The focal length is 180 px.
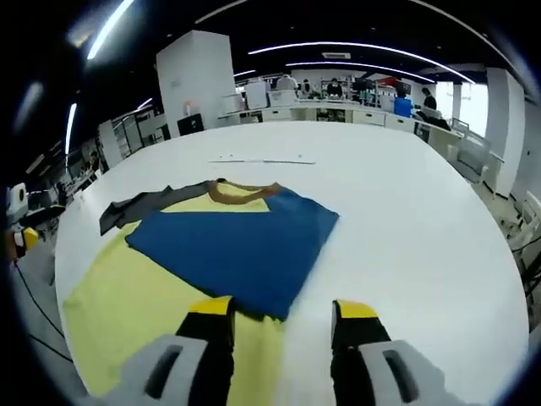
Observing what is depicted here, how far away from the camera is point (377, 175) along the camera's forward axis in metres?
0.317

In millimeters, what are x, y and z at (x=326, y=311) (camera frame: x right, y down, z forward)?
(40, 81, 134)

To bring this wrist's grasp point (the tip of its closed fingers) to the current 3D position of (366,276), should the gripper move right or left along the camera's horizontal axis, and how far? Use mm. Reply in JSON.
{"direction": "right", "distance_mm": 74}

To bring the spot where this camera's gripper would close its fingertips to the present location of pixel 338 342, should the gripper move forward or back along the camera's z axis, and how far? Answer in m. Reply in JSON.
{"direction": "back", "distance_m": 0.066}

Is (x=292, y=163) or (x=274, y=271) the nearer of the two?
(x=274, y=271)

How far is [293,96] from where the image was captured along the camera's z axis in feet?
6.636

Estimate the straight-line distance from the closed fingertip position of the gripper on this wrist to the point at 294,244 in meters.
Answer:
0.068

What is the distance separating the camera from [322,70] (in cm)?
476.2

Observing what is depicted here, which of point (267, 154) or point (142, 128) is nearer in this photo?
point (267, 154)

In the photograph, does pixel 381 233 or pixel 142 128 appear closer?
pixel 381 233

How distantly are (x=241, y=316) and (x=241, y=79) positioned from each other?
23.714 ft

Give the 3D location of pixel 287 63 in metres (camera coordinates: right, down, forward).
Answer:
(0.294, -5.693, 4.800)

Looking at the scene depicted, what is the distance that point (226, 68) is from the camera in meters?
2.321

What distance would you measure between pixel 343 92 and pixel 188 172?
5906 millimetres

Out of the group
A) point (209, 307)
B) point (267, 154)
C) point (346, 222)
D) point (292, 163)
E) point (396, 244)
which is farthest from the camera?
point (267, 154)

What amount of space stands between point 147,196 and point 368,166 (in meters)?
0.532

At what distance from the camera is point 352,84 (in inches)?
169.85

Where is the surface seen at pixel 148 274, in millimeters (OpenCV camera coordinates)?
(-170, 74, 176)

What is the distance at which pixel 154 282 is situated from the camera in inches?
6.55

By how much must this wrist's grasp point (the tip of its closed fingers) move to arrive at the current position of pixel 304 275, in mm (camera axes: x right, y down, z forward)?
(11, -3, 25)

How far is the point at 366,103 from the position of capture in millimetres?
4199

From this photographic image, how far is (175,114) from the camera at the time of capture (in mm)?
2264

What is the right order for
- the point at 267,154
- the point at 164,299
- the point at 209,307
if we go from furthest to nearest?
the point at 267,154, the point at 164,299, the point at 209,307

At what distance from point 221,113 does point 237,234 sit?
9.111 feet

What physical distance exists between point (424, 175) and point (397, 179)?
0.107 m

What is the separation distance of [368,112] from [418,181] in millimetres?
1961

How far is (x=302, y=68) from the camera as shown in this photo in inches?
192.11
